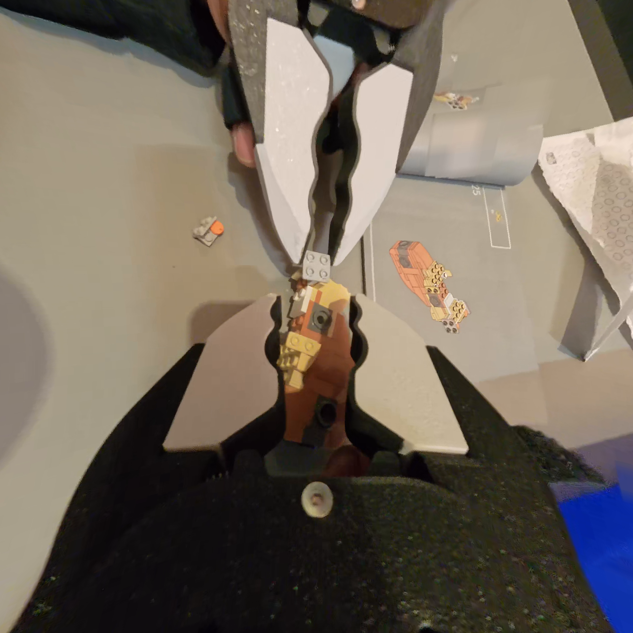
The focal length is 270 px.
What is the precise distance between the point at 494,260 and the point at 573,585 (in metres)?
0.206

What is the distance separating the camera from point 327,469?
0.499 ft

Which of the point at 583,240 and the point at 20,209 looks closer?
the point at 20,209

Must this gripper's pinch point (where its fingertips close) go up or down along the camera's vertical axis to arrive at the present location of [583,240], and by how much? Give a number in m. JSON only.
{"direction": "up", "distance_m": 0.056}

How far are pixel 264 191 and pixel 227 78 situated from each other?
0.162ft

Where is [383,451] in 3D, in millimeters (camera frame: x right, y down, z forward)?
(15, 31, 61)

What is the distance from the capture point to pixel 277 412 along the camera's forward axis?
0.072 m

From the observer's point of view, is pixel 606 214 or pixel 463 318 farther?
pixel 606 214

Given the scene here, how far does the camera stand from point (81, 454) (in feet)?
0.440

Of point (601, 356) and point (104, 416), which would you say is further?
point (601, 356)

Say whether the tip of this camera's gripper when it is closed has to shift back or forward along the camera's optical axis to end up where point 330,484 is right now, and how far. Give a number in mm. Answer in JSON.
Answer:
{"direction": "back", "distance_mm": 92}

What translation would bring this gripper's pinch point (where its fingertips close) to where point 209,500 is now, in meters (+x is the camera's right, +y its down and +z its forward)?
(-0.020, 0.044, -0.095)

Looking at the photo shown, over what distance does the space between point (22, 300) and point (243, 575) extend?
18.8 cm

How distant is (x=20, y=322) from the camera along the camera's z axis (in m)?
0.143

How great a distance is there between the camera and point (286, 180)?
0.118 m

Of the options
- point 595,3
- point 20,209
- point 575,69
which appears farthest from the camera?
point 595,3

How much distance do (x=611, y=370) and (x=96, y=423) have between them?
0.347 m

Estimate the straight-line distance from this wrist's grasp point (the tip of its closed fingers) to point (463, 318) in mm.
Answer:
113

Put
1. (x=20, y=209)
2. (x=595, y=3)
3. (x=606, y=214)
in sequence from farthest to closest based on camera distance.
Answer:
(x=595, y=3)
(x=606, y=214)
(x=20, y=209)

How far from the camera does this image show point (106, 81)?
0.606 feet

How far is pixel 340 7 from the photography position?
102mm

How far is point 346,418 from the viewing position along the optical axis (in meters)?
0.077

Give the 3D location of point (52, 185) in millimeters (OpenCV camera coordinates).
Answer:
(-161, -80, 162)

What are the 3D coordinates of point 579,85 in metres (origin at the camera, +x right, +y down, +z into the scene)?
(0.275, -0.242, 0.278)

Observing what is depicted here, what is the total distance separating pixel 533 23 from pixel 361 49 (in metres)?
0.339

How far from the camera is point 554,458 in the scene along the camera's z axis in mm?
170
